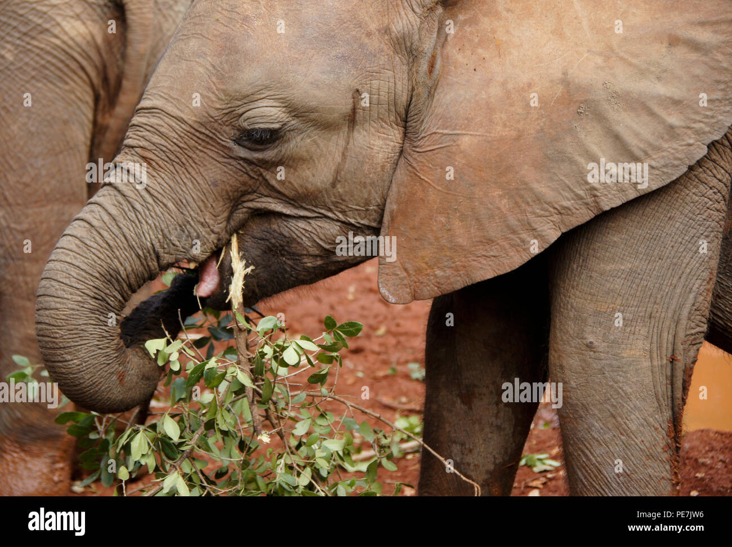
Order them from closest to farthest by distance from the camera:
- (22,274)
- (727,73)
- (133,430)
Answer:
(727,73) → (133,430) → (22,274)

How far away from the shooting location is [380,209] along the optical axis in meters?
3.22

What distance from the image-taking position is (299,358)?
3160 mm

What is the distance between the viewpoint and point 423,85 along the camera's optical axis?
3094 mm

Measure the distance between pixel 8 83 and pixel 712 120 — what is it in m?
3.48

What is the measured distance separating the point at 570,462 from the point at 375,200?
1149 millimetres

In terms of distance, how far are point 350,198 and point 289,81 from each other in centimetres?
46

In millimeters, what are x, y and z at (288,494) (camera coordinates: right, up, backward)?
(-292, -826, -3389)

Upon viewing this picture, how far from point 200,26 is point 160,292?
3.56 ft

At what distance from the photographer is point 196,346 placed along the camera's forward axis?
393 centimetres

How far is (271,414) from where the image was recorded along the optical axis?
3395 millimetres

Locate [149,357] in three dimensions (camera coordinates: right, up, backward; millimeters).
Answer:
(-780, -302, -3262)

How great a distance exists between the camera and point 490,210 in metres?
3.04

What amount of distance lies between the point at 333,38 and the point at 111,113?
2.42 meters

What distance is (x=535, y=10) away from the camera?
2980mm

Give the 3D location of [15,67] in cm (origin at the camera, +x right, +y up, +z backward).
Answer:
(-181, 106, -466)

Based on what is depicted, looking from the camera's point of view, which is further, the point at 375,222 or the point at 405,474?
the point at 405,474

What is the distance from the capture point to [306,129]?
305 cm

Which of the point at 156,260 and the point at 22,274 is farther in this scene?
the point at 22,274

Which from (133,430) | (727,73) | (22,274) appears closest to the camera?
(727,73)

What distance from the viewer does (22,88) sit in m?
4.66
